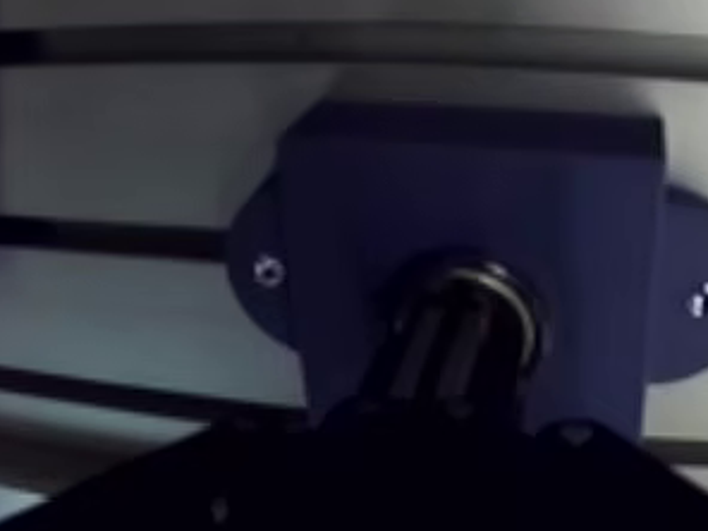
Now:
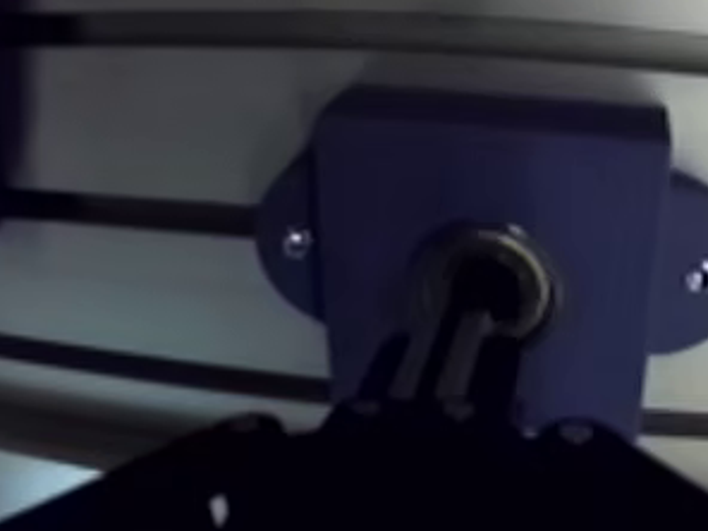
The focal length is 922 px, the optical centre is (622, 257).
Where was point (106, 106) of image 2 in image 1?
[70, 126]
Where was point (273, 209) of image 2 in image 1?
[243, 233]
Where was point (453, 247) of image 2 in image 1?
[427, 282]
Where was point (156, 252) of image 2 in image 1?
[129, 278]
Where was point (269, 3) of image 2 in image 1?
[232, 14]
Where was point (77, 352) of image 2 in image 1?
[56, 380]
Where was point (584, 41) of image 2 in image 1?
[573, 47]
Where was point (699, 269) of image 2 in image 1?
[701, 292]
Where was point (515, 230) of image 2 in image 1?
[494, 269]
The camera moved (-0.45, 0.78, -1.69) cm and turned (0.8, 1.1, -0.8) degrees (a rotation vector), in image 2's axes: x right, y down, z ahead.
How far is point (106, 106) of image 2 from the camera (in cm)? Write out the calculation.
Match in image 1: (70, 126)
Lens distortion: too large to triangulate
Estimated depth: about 20.7 cm
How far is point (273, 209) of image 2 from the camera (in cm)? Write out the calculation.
Match in image 1: (243, 233)
Lens distortion: too large to triangulate
Estimated depth: about 20.9 cm
